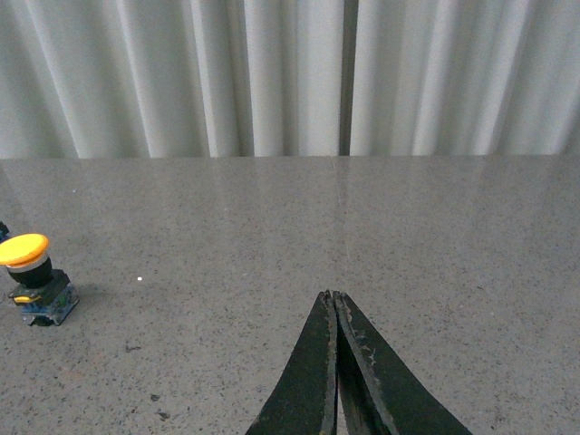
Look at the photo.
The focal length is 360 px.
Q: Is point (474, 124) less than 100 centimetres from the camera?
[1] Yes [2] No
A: [1] Yes
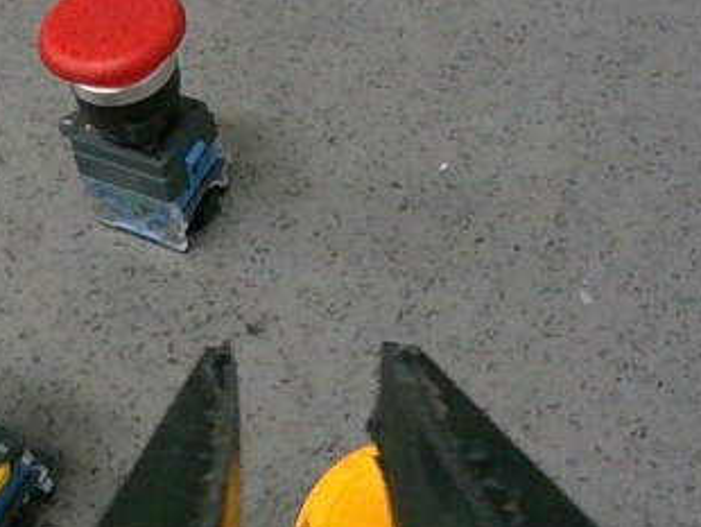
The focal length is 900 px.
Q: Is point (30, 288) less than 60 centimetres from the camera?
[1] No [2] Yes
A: [2] Yes
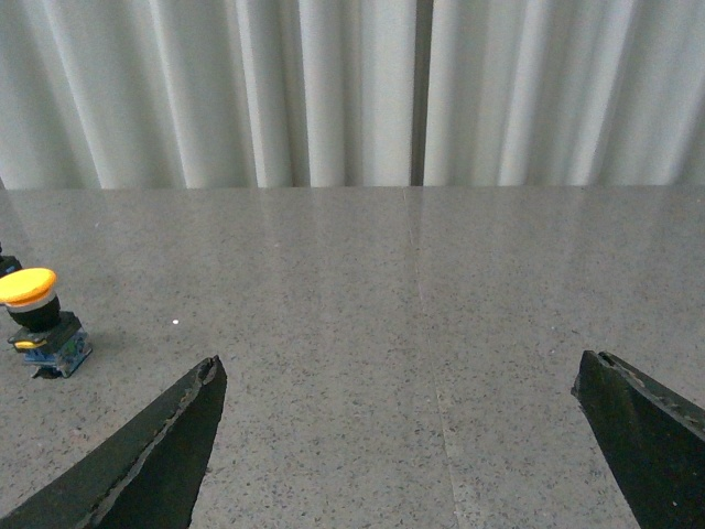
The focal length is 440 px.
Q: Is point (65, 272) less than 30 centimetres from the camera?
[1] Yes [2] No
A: [2] No
